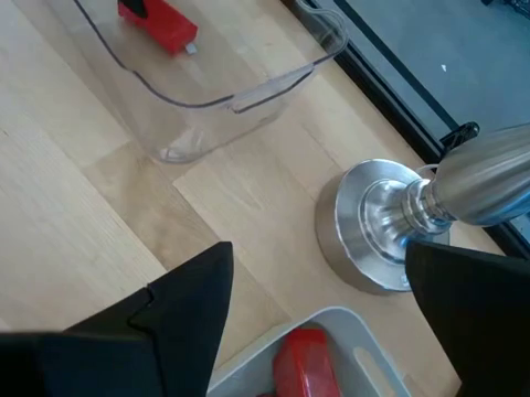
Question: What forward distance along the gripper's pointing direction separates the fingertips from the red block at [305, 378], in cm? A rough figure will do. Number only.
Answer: 8

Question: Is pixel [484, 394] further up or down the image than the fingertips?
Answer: down

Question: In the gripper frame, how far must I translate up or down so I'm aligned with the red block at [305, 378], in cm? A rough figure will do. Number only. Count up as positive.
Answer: -13

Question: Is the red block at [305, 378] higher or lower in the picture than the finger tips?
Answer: lower

